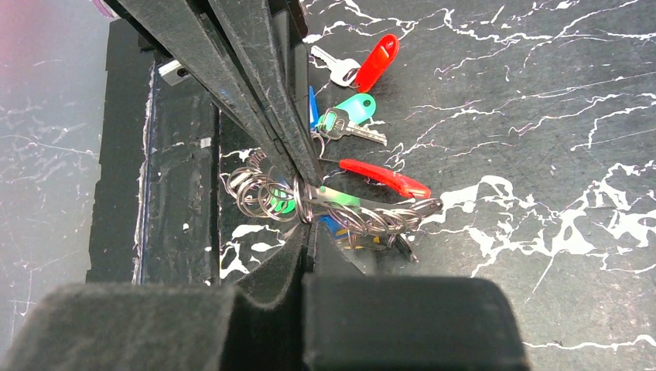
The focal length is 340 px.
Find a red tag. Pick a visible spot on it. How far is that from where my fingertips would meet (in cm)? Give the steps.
Where the fingertips would meet: at (310, 228), depth ≈ 14.9 cm
Red tag: at (381, 57), depth ≈ 24.5 cm
Forward = object depth − fingertip depth = 24.5 − 14.9 = 9.6 cm
Right of the fingertips ≈ 4.7 cm
Down from the fingertips ≈ -11.4 cm
Distance = √(forward² + right² + down²) = √(9.6² + 4.7² + (-11.4)²) = 15.6 cm
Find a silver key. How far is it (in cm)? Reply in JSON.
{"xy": [340, 66], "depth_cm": 27.6}
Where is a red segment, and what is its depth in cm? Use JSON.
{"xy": [404, 185], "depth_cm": 19.3}
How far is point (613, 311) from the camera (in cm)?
19.0
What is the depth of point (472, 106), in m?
0.242
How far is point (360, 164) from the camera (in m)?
0.229
